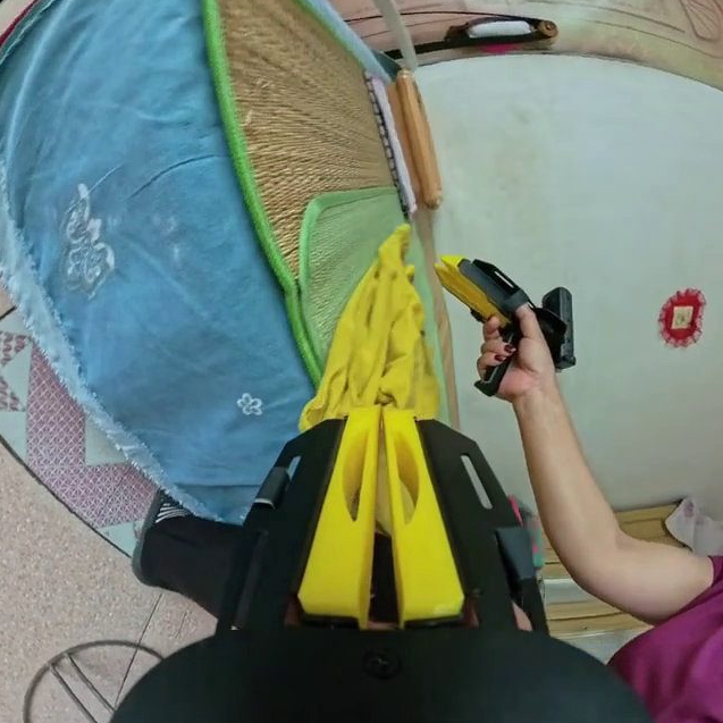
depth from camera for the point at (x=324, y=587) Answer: 5.7 centimeters
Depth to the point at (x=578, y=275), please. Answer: 111.5 centimeters
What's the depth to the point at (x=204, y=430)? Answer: 31.0 centimeters
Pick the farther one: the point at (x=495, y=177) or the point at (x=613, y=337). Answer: the point at (x=613, y=337)
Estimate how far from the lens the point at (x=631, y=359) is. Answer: 120.3 centimeters
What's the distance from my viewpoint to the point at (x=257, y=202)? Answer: 21.0 centimeters
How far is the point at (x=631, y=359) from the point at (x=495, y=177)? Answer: 104.7 centimeters
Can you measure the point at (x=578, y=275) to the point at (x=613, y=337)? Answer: 36.4 centimeters
